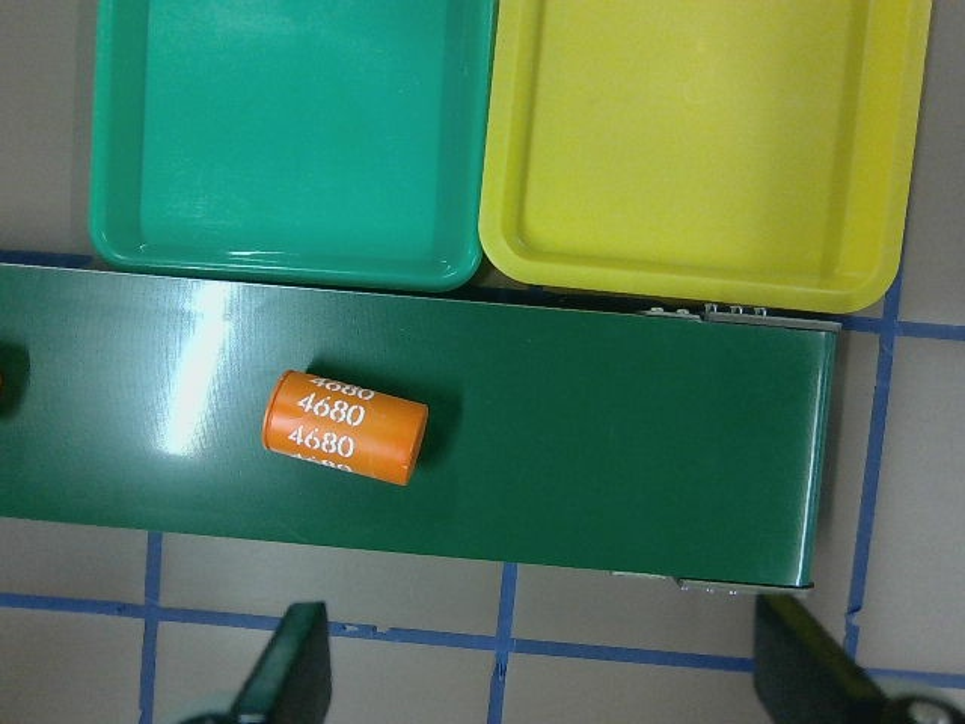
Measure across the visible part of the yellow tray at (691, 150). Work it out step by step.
True span ≈ 26.3 cm
Opposite edges: (488, 121), (910, 159)
Span in pixels = sqrt((910 - 488)^2 + (159 - 121)^2) = 424 px
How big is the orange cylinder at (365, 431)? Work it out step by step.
True span ≈ 8.6 cm
Opposite edges: (267, 405), (420, 447)
Span in pixels = sqrt((420 - 267)^2 + (447 - 405)^2) = 159 px
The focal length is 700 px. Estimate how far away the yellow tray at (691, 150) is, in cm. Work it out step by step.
Distance = focal length * true span / span in pixels = 700 * 26.3 / 424 = 43.4 cm
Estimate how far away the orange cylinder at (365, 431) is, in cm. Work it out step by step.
Distance = focal length * true span / span in pixels = 700 * 8.6 / 159 = 37.9 cm
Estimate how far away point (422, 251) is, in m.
0.469
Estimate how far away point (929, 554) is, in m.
0.477
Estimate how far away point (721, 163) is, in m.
0.462
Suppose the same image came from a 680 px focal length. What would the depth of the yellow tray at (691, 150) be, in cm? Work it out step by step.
Distance = focal length * true span / span in pixels = 680 * 26.3 / 424 = 42.2 cm
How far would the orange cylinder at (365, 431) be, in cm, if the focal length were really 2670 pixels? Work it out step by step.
Distance = focal length * true span / span in pixels = 2670 * 8.6 / 159 = 144.4 cm
